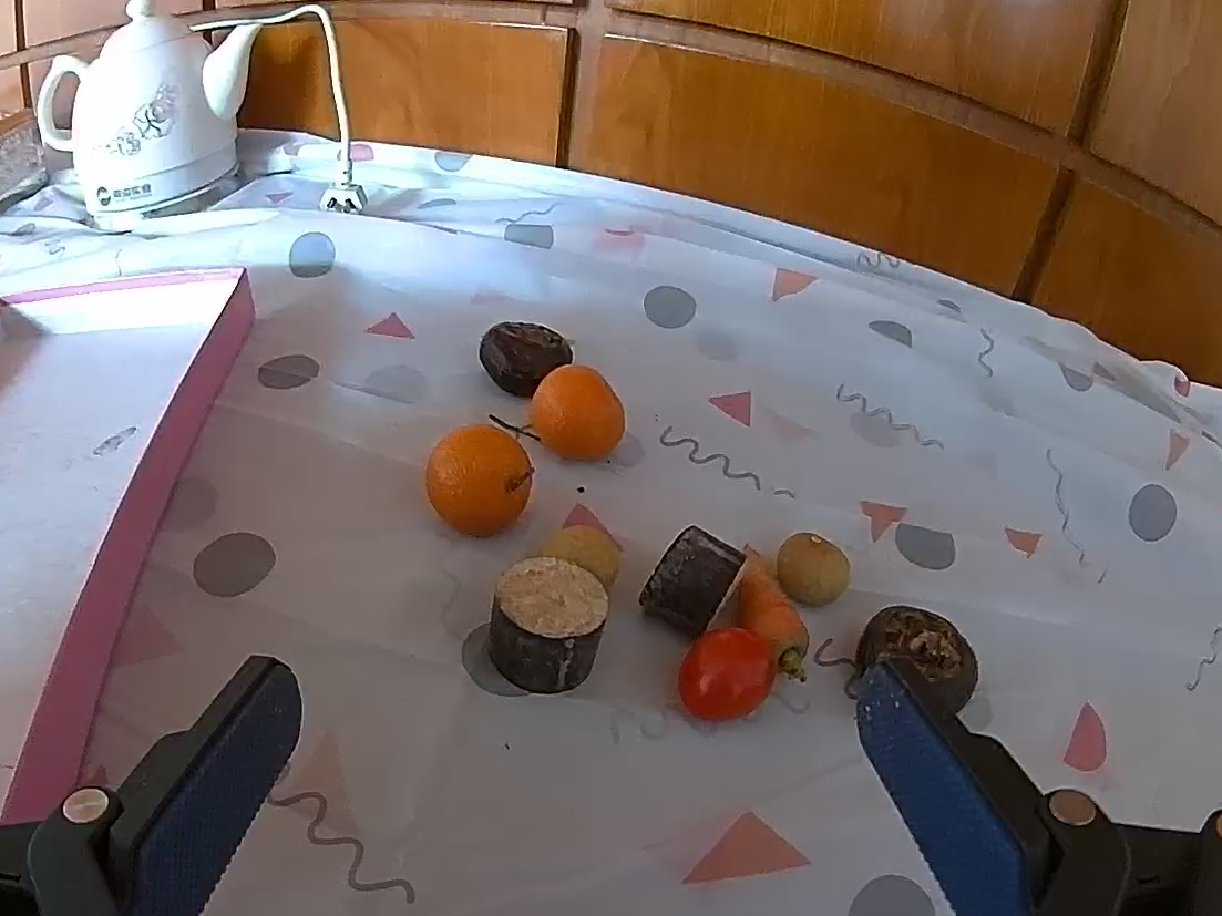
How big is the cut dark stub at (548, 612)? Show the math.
Physical size ≈ 4.1 cm
Edges: (531, 692), (560, 560)
Size in pixels = √((560 − 531)² + (692 − 560)²) = 135 px
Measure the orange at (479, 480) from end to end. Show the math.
Physical size ≈ 3.9 cm
Edges: (439, 440), (517, 518)
Size in pixels = √((517 − 439)² + (518 − 440)²) = 110 px
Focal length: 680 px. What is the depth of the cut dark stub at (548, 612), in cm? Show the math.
Distance from the camera = focal length × physical size / size in pixels = 680 × 4.1 / 135 = 20.7 cm
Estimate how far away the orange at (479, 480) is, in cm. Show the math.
Distance from the camera = focal length × physical size / size in pixels = 680 × 3.9 / 110 = 24.1 cm
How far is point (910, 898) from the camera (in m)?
0.15
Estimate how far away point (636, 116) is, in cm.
46.2
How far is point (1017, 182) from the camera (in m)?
0.40
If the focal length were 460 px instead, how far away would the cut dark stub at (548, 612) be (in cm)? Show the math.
Distance from the camera = focal length × physical size / size in pixels = 460 × 4.1 / 135 = 14.0 cm
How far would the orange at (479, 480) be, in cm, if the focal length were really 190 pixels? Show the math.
Distance from the camera = focal length × physical size / size in pixels = 190 × 3.9 / 110 = 6.7 cm
